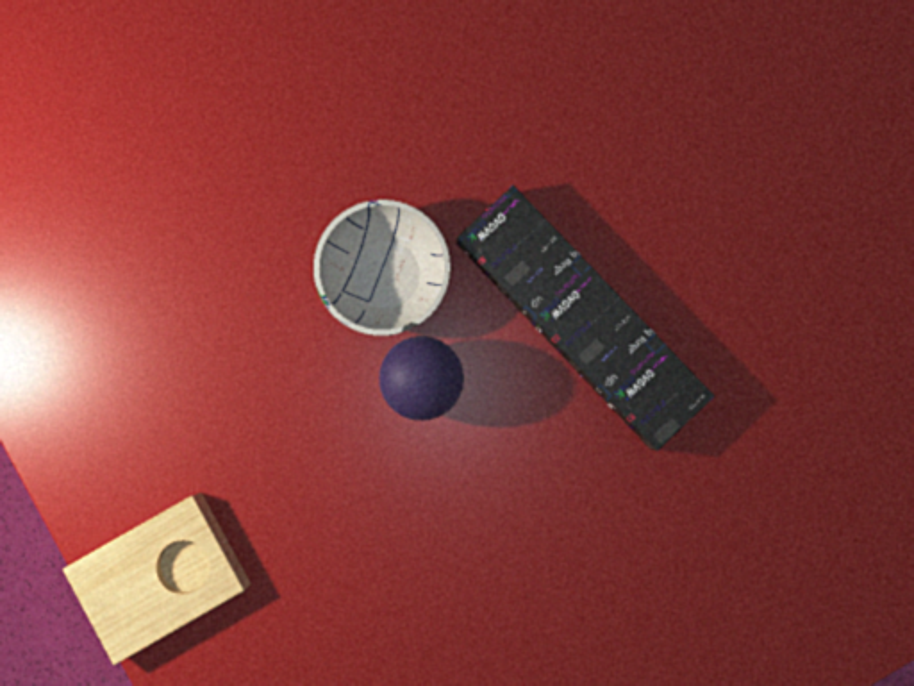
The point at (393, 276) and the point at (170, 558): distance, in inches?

Around 9.7 inches

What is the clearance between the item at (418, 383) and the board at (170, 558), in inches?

Around 5.7 inches

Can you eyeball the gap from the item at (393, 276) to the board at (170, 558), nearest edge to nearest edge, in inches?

Around 6.1 inches

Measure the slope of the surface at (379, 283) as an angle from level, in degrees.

Around 0 degrees

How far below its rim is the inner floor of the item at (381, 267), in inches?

Around 1.3 inches

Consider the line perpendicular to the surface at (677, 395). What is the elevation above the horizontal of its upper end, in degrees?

Around 90 degrees

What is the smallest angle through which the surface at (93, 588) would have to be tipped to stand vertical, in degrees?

Around 90 degrees

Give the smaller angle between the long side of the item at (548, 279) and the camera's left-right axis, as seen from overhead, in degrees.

Around 47 degrees

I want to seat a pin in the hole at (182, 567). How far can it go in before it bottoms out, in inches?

Around 0.4 inches

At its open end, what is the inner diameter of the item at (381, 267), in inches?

Around 3.3 inches

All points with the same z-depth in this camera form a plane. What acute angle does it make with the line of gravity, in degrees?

Around 87 degrees

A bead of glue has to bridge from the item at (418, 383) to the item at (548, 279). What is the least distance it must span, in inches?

Around 2.1 inches

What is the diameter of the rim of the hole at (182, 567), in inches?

Around 1.4 inches

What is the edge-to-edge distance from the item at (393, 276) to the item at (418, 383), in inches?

Around 0.2 inches

